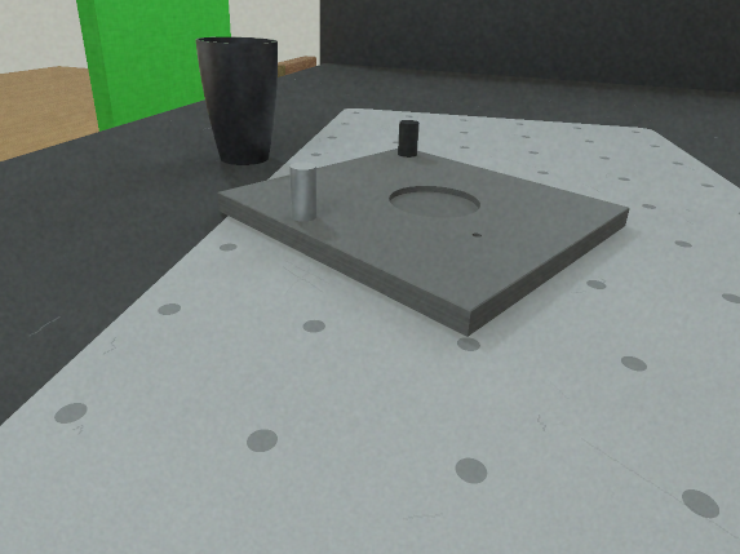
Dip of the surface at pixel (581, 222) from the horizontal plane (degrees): 0
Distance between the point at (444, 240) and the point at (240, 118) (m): 0.20
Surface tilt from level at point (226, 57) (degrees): 88
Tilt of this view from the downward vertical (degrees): 61
